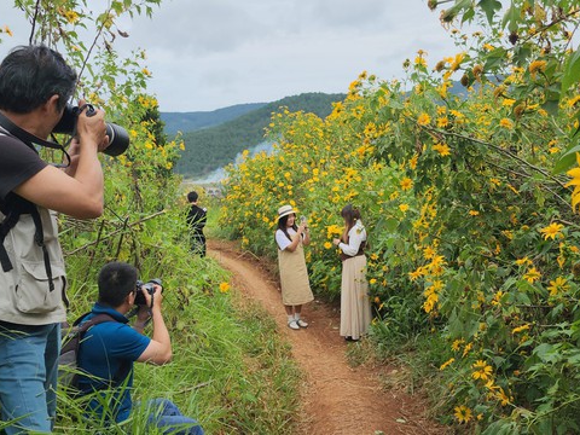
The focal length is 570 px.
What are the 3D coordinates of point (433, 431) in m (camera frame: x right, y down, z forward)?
(1.01, 1.51, 4.05)

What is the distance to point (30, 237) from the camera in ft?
5.25

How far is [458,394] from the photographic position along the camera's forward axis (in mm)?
3836

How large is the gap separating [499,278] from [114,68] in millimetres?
3675

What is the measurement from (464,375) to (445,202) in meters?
1.32

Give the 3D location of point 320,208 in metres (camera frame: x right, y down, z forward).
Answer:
(0.43, -0.13, 7.94)

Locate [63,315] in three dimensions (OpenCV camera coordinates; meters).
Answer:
(-0.70, 0.30, 1.73)

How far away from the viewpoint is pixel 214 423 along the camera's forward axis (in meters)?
3.41

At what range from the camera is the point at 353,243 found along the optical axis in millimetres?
6185

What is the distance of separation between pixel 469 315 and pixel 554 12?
164cm

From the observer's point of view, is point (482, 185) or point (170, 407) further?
point (482, 185)

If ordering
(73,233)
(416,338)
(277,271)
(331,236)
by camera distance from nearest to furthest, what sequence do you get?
1. (73,233)
2. (416,338)
3. (331,236)
4. (277,271)

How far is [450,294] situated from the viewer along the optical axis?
3062mm

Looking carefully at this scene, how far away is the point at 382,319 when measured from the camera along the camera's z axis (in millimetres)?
6155

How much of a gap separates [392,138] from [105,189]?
2.53m

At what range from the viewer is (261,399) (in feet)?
13.6

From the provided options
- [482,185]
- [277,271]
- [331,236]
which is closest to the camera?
[482,185]

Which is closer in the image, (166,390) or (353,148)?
(166,390)

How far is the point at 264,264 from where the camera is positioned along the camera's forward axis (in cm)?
989

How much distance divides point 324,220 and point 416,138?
4.81 m

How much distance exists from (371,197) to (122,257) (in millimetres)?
2324

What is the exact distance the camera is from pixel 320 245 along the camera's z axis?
25.7 feet

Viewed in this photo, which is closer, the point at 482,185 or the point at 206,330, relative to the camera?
the point at 482,185
